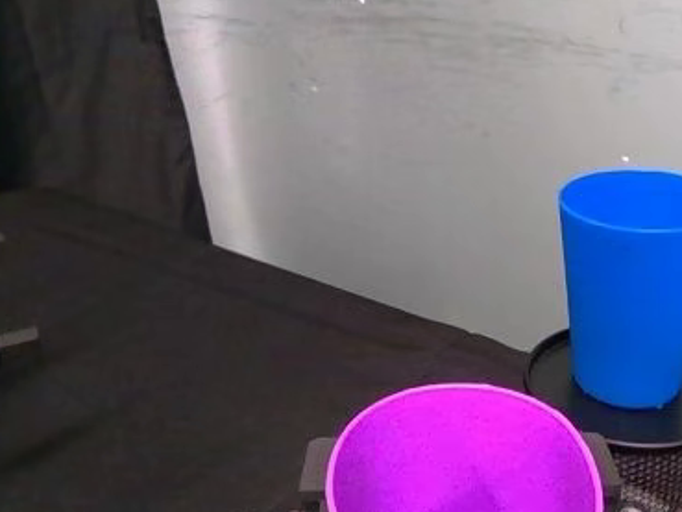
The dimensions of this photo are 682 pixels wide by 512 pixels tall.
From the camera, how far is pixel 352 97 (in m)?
0.871

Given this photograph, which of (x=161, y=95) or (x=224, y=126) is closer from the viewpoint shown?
(x=161, y=95)

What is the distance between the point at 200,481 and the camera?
40.7 cm

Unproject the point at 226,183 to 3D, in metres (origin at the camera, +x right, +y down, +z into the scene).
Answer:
(-0.164, -0.105, 1.068)

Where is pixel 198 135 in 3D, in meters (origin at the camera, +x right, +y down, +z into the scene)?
(-0.198, -0.170, 1.036)

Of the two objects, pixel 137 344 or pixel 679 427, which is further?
pixel 137 344

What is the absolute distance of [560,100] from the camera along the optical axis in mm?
699

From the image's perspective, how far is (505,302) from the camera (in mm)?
848

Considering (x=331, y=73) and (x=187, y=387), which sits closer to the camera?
(x=187, y=387)

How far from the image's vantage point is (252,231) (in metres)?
1.103

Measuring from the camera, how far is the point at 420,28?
771 millimetres

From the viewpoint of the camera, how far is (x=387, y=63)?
81.8cm

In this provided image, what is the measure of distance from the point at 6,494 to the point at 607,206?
1.132ft

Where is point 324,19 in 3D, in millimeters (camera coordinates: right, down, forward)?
(-19, -280, 852)

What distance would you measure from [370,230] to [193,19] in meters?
0.378

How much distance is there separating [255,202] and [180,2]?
0.961 ft

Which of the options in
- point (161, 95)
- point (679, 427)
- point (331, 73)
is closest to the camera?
point (679, 427)

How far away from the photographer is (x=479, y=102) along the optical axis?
760mm

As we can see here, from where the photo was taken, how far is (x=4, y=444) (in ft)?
1.471

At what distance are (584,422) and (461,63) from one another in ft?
1.801

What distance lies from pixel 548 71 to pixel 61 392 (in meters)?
0.512

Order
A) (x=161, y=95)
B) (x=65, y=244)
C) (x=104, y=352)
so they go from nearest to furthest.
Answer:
(x=104, y=352)
(x=65, y=244)
(x=161, y=95)

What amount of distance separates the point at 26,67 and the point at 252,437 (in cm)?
61.5
